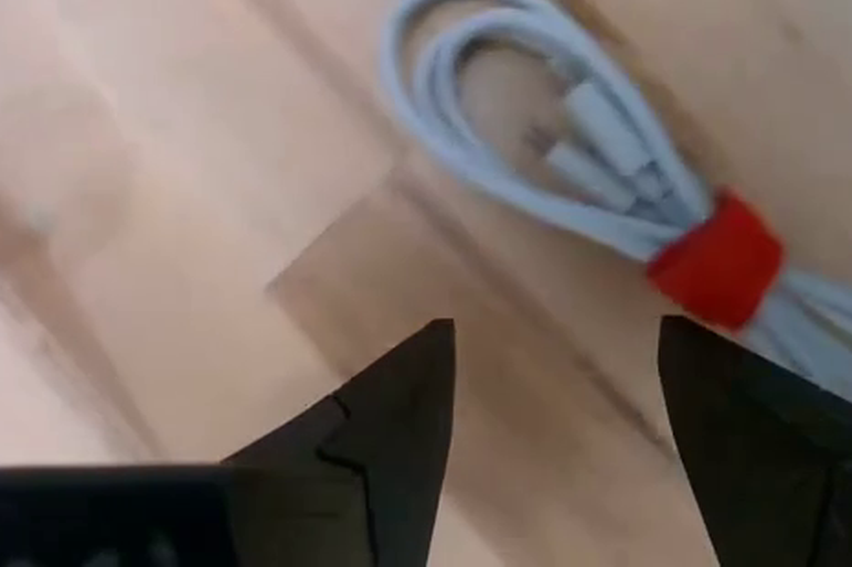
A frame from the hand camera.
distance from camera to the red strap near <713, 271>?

10 cm or so.

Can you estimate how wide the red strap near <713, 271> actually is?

Probably around 2 cm.

